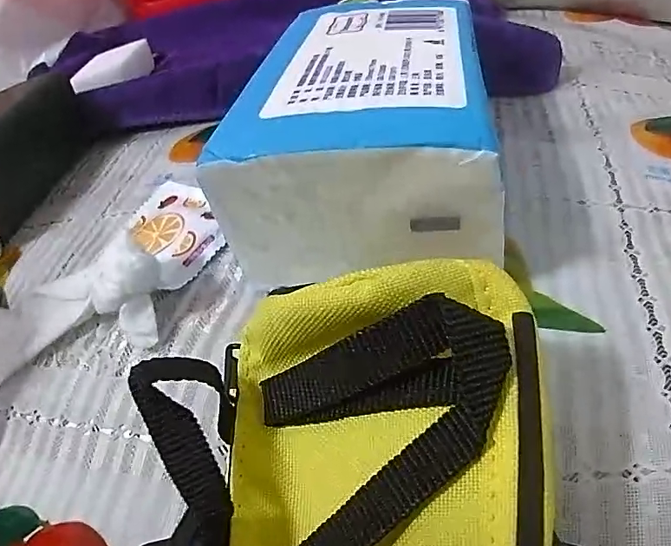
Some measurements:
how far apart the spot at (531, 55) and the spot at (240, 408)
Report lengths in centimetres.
25.0
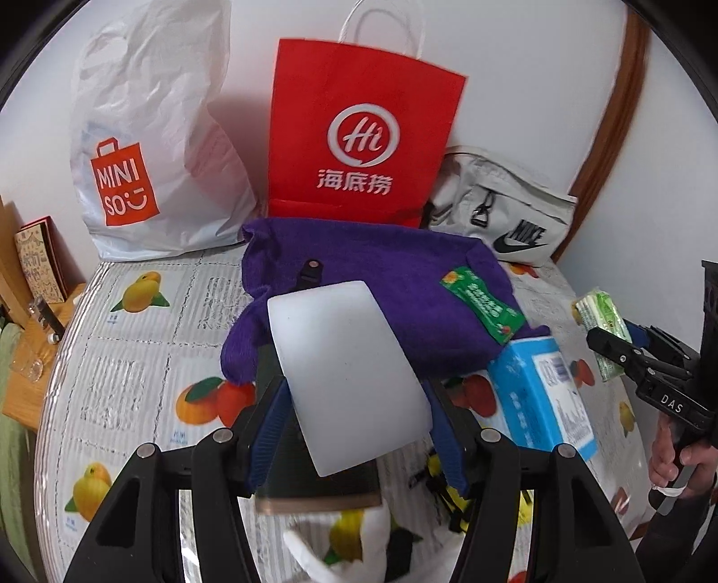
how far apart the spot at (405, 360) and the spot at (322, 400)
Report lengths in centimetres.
4.2
